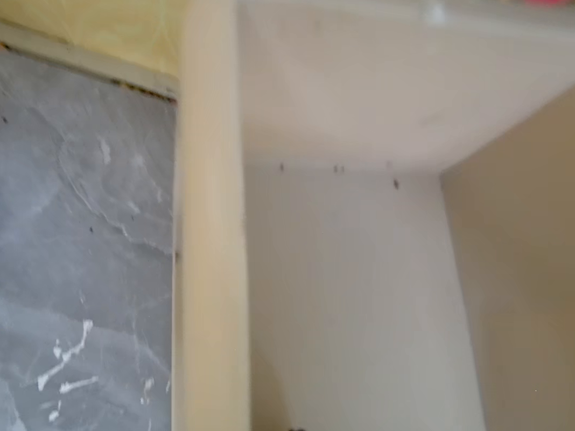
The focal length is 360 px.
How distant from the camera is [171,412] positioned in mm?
281

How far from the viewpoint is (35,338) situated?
0.265 meters

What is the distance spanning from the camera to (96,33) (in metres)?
0.352

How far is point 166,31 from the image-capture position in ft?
1.119

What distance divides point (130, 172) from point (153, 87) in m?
0.098

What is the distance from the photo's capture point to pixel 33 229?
0.946 feet

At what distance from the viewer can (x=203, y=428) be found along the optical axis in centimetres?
6.0

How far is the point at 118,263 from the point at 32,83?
0.602ft

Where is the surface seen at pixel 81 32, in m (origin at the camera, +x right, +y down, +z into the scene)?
(-0.207, -0.171, 0.352)

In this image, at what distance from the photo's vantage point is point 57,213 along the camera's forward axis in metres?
0.299

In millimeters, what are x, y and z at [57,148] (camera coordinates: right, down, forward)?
(-214, -58, 315)

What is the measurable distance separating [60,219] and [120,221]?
51mm

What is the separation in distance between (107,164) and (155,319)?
0.470ft

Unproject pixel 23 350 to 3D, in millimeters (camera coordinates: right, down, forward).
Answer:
(-214, 102, 260)

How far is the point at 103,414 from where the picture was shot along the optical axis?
0.265 meters

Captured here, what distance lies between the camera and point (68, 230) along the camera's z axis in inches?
11.73

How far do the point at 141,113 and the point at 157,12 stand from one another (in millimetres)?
84
